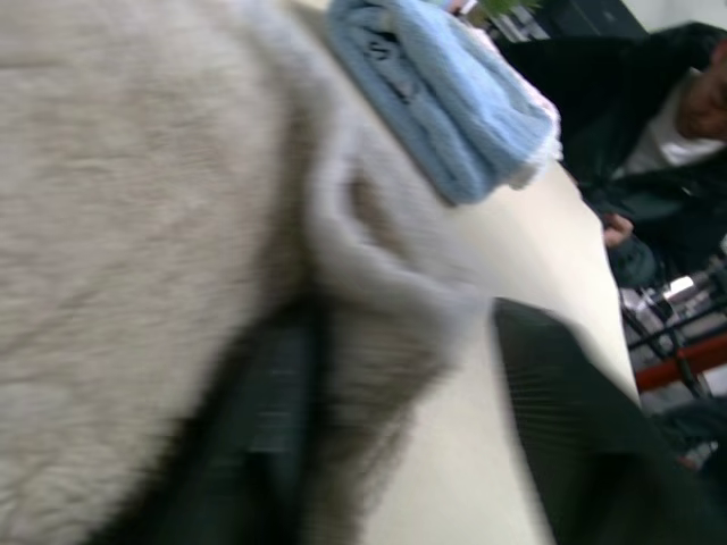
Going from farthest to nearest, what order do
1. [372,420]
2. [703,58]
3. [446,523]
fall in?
[703,58] > [446,523] > [372,420]

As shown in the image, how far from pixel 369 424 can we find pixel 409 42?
0.232 metres

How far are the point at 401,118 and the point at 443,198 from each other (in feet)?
0.174

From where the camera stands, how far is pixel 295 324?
0.079 meters

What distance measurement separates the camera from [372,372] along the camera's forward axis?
0.261ft

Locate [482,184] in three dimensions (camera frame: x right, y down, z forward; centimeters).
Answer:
(6.9, -5.2, 25.7)

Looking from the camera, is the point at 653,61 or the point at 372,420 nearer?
the point at 372,420

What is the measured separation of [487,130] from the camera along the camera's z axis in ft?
0.820

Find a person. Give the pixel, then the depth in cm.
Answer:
[670, 126], 88.5 cm

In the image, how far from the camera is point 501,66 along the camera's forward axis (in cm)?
29.4

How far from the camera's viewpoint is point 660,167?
2.972ft

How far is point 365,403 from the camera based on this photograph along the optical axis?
0.264 ft

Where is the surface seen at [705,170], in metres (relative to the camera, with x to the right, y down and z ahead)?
(0.707, -0.214, 0.903)

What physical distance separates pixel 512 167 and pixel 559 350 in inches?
7.67

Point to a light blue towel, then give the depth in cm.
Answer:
(442, 92), 25.1 cm

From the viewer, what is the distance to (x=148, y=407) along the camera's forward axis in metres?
0.062

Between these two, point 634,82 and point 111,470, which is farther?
point 634,82

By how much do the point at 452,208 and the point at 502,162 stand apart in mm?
40

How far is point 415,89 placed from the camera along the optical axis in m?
0.253
